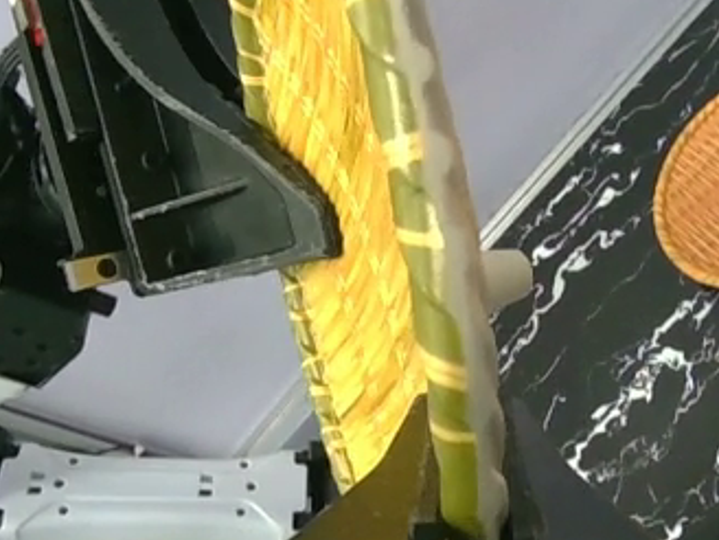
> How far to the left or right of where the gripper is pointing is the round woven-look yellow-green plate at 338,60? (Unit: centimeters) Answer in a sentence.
The off-center distance of the round woven-look yellow-green plate at 338,60 from the gripper centerline is 2.7 cm to the left.
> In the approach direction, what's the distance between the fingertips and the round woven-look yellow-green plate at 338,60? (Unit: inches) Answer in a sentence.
The remaining forward travel before the fingers are even with the round woven-look yellow-green plate at 338,60 is 2.6 in.
